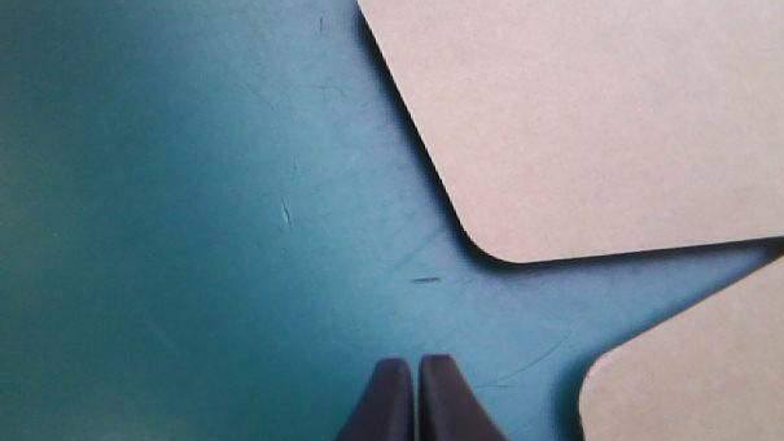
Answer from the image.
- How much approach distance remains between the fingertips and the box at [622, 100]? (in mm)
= 123
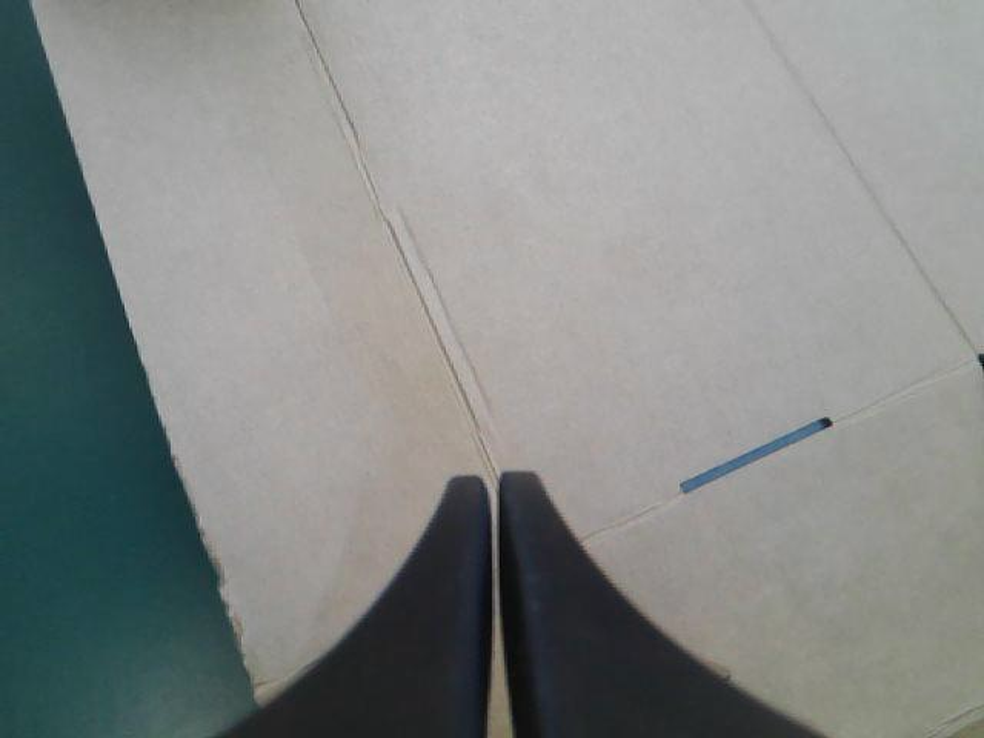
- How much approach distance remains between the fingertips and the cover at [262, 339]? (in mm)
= 170
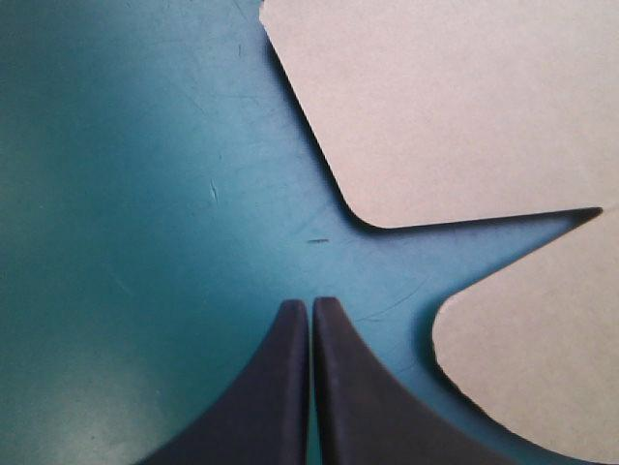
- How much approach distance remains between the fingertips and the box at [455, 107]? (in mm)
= 123
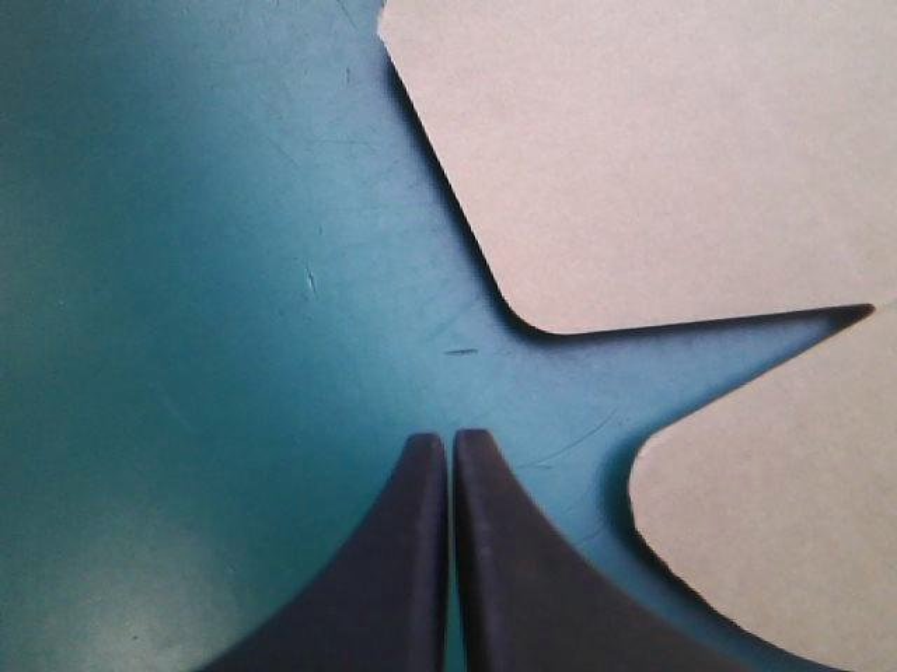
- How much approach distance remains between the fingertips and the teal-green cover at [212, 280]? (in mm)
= 102
